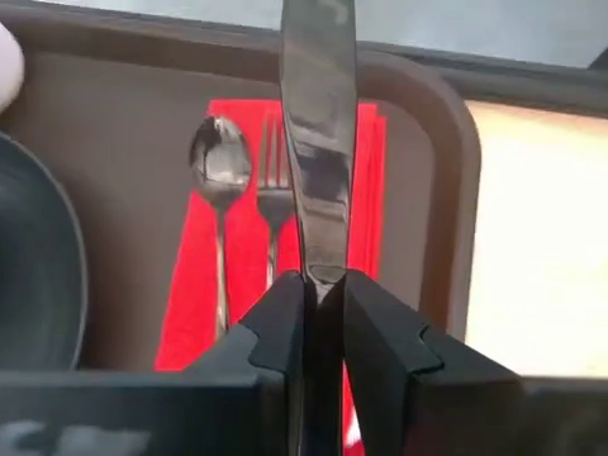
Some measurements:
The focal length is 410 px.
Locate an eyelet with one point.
Not visible

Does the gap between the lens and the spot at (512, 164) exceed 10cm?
Yes

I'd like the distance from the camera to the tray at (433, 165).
About 24.9cm

